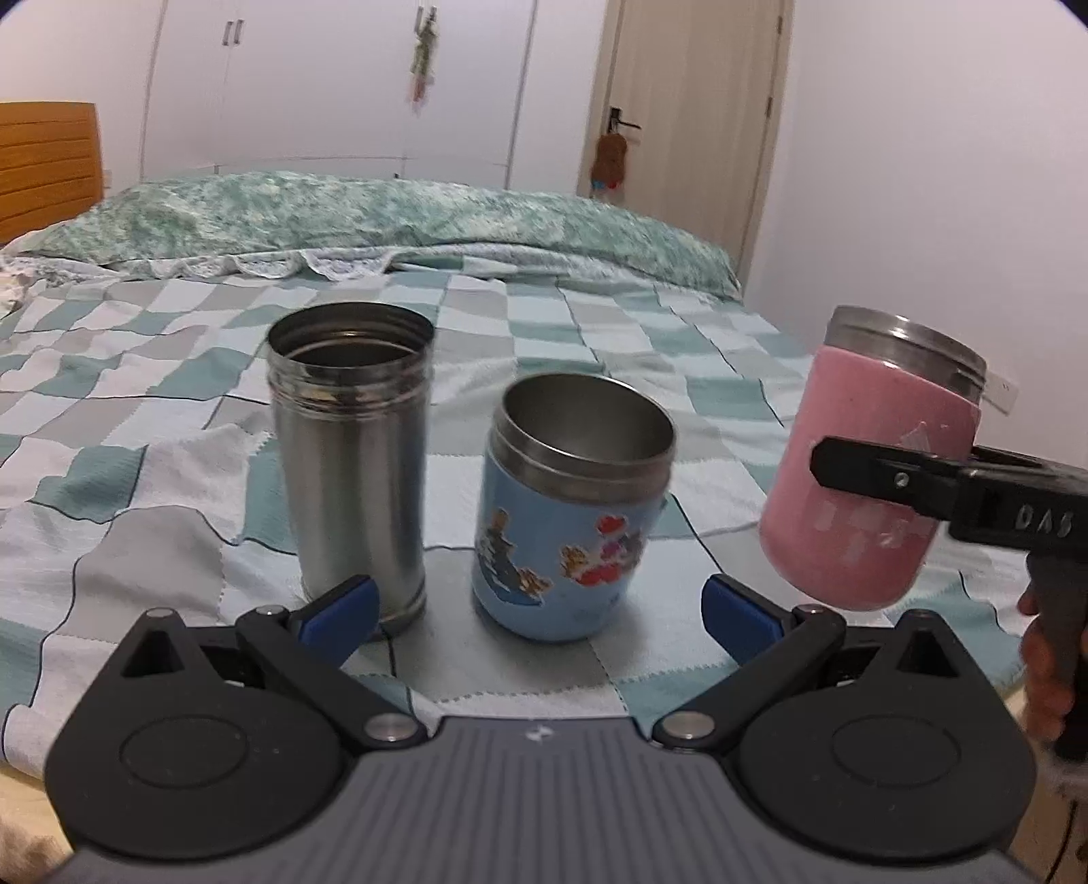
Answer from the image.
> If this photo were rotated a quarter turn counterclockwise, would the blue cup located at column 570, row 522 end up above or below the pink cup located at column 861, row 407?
below
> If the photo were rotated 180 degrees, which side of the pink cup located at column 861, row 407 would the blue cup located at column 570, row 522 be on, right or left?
right
